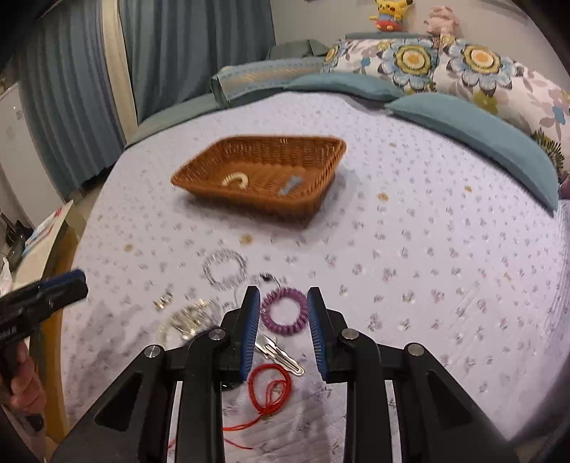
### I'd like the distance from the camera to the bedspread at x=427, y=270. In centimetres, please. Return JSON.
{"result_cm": 21.8}

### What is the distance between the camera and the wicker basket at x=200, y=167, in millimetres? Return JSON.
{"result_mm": 412}

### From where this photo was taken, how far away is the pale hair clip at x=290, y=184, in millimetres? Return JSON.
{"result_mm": 342}

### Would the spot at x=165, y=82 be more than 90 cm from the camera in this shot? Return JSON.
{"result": true}

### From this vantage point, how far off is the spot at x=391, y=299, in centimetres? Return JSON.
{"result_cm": 20.4}

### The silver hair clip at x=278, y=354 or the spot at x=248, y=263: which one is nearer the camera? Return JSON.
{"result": "silver hair clip at x=278, y=354"}

